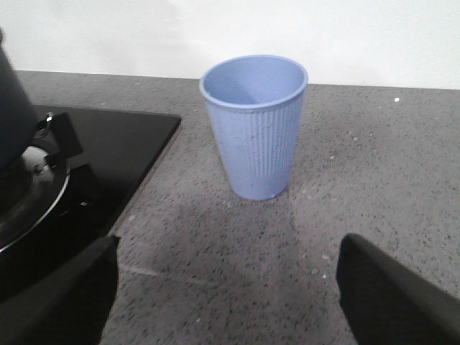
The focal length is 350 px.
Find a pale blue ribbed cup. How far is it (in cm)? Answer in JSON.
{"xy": [253, 93], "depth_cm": 31.3}
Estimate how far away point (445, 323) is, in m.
0.065
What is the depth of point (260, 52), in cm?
46.2
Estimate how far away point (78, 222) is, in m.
0.312
